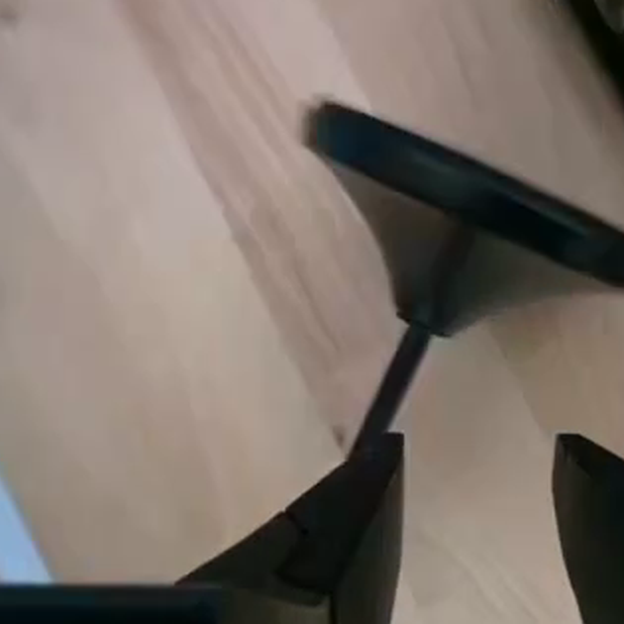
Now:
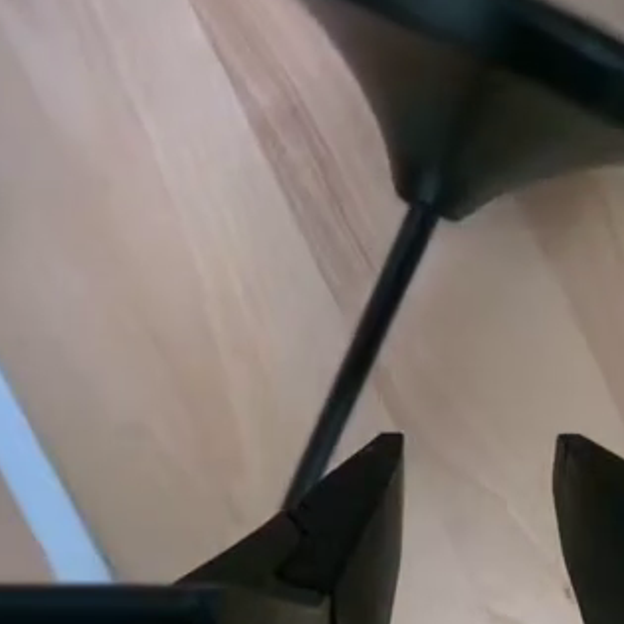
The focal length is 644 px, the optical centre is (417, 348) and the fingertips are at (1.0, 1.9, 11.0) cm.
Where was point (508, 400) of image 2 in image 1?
[473, 477]
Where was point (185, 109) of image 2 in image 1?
[172, 217]
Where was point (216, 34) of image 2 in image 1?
[199, 151]
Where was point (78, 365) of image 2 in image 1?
[65, 440]
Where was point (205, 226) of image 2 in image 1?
[188, 318]
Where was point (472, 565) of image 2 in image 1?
out of view
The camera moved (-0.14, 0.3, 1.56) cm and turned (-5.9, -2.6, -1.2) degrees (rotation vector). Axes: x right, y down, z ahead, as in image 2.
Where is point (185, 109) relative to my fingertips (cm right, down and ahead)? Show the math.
Match in image 1: (172, 217)
Lens distortion: small
Without the rotation = (172, 217) rotated by (5.9, 2.6, 1.2) degrees = (202, 144)
Disparity in y = 144 - 109 = 35 px
Pixels from centre = 144 - 348 = -204 px
Depth = (focal length * move down - pixels from centre * move ahead) / disparity = (644 * 0.3 - (-204) * 1.56) / 35 = (193.2 - (-318.24)) / 35 = 511.44 / 35 = 14.6 cm
Right of the camera = (x - centre x) * depth / focal length = (185 - 417) * 14.6 / 644 = -5.3 cm
Down from the camera = (y - centre y) * depth / focal length = (109 - 348) * 14.6 / 644 = -5.4 cm
Offset = (right, down, depth) - fingertips = (-5.3, -5.4, 14.6) - (1.0, 1.9, 11.0) = (-6.3, -7.3, 3.6) cm
Between the fingers? no
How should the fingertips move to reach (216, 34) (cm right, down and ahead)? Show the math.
Match in image 1: (199, 151)
Lens distortion: small
Without the rotation = (199, 151) rotated by (5.9, 2.6, 1.2) degrees = (228, 75)
Disparity in y = 75 - 34 = 41 px
Pixels from centre = 75 - 348 = -273 px
Depth = (focal length * move down - pixels from centre * move ahead) / disparity = (644 * 0.3 - (-273) * 1.56) / 41 = (193.2 - (-425.88)) / 41 = 619.08 / 41 = 15.1 cm
Right of the camera = (x - centre x) * depth / focal length = (216 - 417) * 15.1 / 644 = -4.7 cm
Down from the camera = (y - centre y) * depth / focal length = (34 - 348) * 15.1 / 644 = -7.4 cm
Offset = (right, down, depth) - fingertips = (-4.7, -7.4, 15.1) - (1.0, 1.9, 11.0) = (-5.7, -9.3, 4.1) cm
Between the fingers? no
